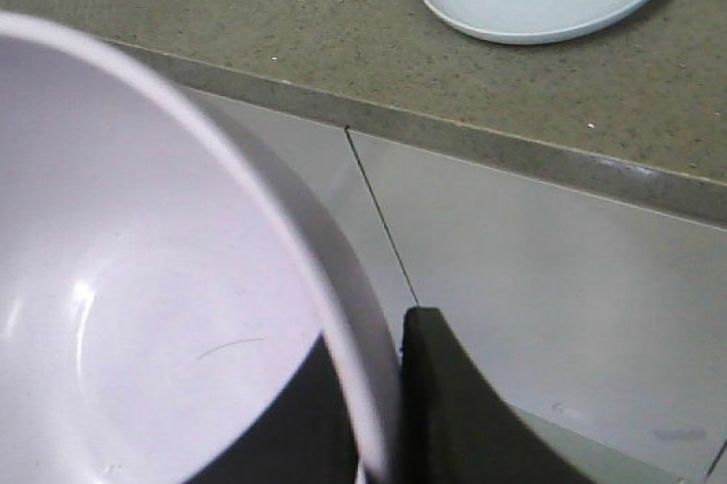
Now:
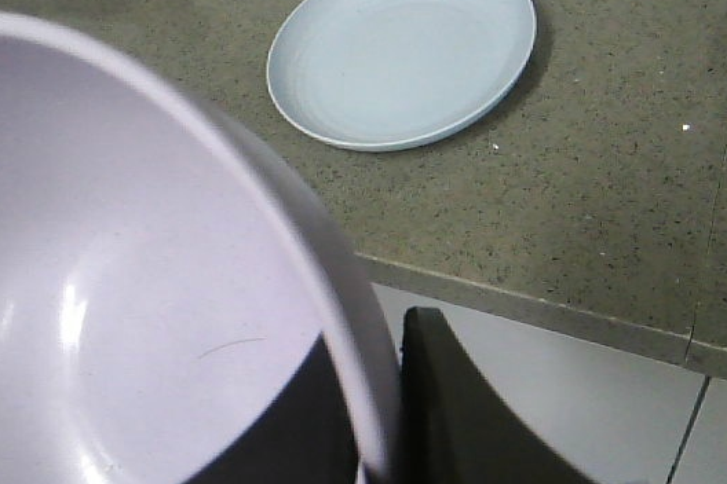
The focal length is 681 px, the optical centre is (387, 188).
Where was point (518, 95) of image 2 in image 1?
[659, 1]
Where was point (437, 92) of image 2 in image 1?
out of view
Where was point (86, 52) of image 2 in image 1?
on the gripper
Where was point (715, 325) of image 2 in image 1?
out of view
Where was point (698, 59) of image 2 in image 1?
out of view
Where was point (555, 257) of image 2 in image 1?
[698, 140]
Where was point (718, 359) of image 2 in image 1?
out of view
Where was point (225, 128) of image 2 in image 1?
moved
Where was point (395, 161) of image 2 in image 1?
[536, 55]
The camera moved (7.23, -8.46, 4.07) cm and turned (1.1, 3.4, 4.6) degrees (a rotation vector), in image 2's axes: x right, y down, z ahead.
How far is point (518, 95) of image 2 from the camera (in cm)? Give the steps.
In image 1: (659, 1)
Lens distortion: small
With the camera's turn undone = (659, 1) rotated by (-1.1, -3.4, -4.6) degrees = (597, 0)
Shift in y = 0 − 95 = -95 px
Pixels from centre = 0 − 188 = -188 px
Depth = (focal length × move down − pixels from centre × move ahead) ÷ shift = (681 × (-8.46) − (-188) × 4.07) ÷ (-95) = (-5761.26 − (-765.16)) ÷ (-95) = -4996.1 ÷ (-95) = 52.6 cm
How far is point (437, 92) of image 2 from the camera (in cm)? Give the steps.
In image 1: out of view, so can't triangulate
Depth ≈ 54.5 cm
